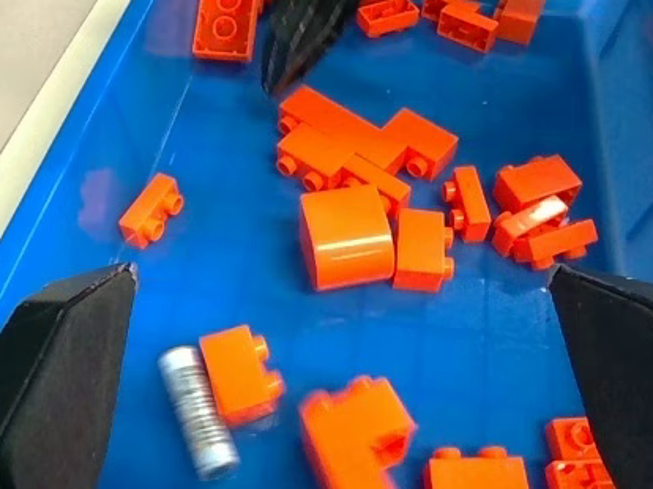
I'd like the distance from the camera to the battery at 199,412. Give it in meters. 0.197 m, roughly.
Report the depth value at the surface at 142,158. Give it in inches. Estimated at 10.2 in.
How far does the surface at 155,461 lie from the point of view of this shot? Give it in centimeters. I'd estimate 20.2 cm.
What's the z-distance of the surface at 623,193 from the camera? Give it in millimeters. About 256 mm.
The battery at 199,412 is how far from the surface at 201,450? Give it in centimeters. They're about 1.2 cm apart.
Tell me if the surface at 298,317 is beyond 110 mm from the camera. Yes
